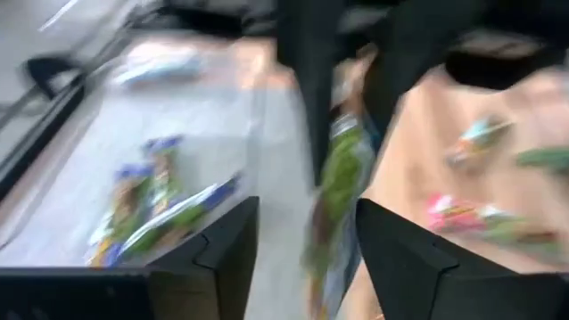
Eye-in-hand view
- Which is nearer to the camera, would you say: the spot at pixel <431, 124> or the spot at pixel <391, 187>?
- The nearer to the camera, of the spot at pixel <431, 124> and the spot at pixel <391, 187>, is the spot at pixel <391, 187>.
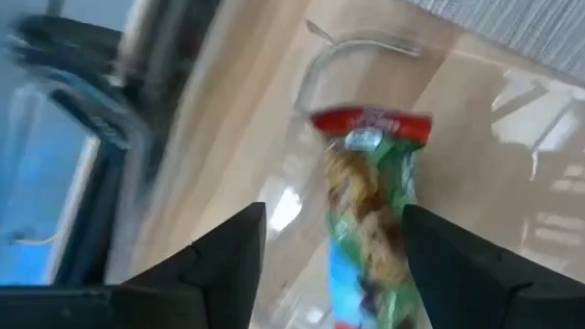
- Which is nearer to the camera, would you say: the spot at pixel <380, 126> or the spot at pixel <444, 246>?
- The nearer to the camera, of the spot at pixel <380, 126> and the spot at pixel <444, 246>, is the spot at pixel <444, 246>.
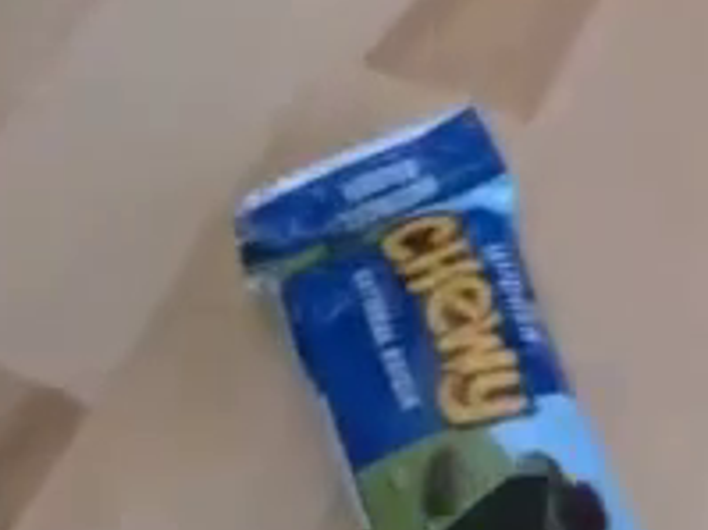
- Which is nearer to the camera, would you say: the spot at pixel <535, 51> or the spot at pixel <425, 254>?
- The nearer to the camera, of the spot at pixel <535, 51> and the spot at pixel <425, 254>, is the spot at pixel <425, 254>.
